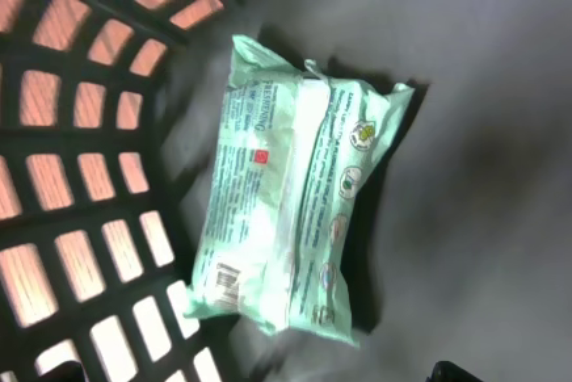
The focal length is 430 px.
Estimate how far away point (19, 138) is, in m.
0.144
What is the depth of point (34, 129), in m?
0.149
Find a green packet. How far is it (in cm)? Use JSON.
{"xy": [308, 124], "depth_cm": 16.0}
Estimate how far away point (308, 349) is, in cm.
20.7
